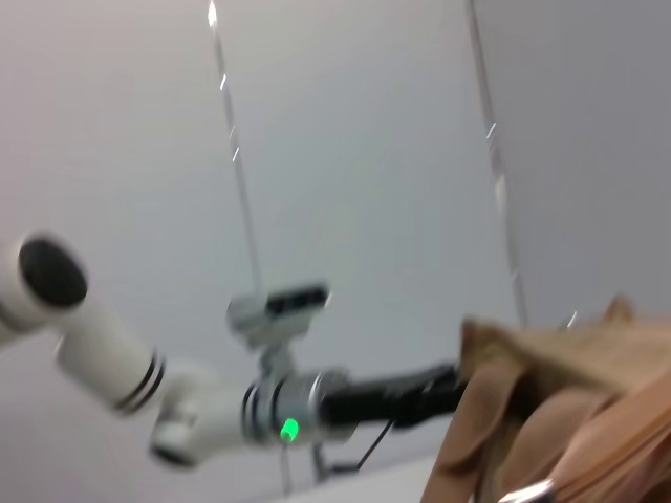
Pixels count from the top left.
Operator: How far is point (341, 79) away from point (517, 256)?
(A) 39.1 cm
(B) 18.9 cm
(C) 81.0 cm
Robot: A
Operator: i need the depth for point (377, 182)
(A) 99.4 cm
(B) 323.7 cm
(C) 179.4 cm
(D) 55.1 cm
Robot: A
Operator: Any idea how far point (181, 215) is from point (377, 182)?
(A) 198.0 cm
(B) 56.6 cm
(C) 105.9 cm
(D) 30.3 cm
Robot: D
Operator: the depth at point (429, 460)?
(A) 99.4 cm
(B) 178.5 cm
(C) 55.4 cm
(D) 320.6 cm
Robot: A
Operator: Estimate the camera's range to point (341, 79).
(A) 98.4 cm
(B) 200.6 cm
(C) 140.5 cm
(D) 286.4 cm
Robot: A
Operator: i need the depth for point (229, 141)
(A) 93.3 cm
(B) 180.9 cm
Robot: A
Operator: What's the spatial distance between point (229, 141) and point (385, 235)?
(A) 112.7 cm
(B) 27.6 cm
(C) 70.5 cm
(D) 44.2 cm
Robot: B
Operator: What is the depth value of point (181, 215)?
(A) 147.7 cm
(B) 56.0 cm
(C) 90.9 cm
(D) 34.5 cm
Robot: C
